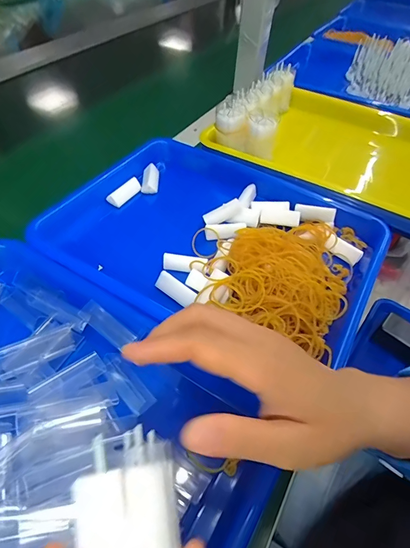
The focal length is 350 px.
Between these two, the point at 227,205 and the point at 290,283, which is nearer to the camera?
the point at 290,283

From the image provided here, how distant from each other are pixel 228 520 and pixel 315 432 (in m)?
0.106

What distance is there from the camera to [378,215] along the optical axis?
0.397 m

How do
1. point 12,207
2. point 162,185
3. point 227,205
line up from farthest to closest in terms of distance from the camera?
point 12,207 → point 162,185 → point 227,205

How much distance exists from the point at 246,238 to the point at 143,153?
0.207 m

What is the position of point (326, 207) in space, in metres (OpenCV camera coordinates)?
(0.143, -0.078, 0.405)

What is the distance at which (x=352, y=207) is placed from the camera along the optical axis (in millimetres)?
408

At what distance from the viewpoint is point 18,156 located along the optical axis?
1.301m

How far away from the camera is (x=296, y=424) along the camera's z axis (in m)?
0.179

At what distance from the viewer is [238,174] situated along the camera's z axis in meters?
0.443

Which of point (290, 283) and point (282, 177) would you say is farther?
point (282, 177)

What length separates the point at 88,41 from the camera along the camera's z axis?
5.689ft

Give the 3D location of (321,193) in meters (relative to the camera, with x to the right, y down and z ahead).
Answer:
(0.140, -0.097, 0.416)

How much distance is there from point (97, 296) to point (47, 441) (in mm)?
120

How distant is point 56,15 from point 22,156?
2.395 feet

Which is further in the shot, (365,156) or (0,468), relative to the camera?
(365,156)

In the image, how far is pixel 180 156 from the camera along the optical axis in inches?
18.60

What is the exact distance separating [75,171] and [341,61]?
105.5cm

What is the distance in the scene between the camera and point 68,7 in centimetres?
152.5

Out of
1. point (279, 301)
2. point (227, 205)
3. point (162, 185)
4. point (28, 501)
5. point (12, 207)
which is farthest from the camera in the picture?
point (12, 207)

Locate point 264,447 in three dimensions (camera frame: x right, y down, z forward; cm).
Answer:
(3.0, 8.7, 17.4)

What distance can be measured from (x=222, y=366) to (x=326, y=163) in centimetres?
58.2

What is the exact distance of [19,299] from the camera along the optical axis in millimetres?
328
